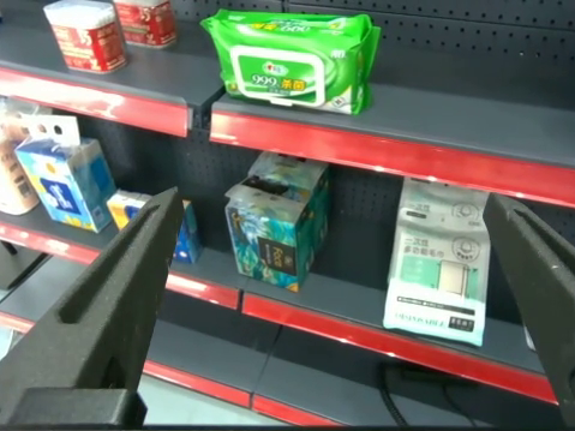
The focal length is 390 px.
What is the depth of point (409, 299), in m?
0.703
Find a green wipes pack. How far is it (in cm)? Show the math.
Location: (295, 55)
Endpoints: (220, 59), (372, 64)
Span in pixels = sqrt((372 - 220)^2 + (64 - 59)^2) = 152 px
Real span ≈ 18.4 cm
Depth = focal length * real span / span in pixels = 390 * 18.4 / 152 = 47.2 cm
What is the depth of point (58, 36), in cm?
53.5
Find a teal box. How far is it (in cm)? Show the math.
Location: (65, 168)
Endpoints: (53, 140), (101, 230)
Span in pixels = sqrt((101 - 53)^2 + (230 - 140)^2) = 102 px
Real span ≈ 20.4 cm
Depth = focal length * real span / span in pixels = 390 * 20.4 / 102 = 78.0 cm
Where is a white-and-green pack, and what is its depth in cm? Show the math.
Location: (442, 247)
Endpoints: (393, 254), (488, 268)
Span in pixels = sqrt((488 - 393)^2 + (268 - 254)^2) = 96 px
Real span ≈ 17.2 cm
Depth = focal length * real span / span in pixels = 390 * 17.2 / 96 = 69.9 cm
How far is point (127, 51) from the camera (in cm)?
61.9
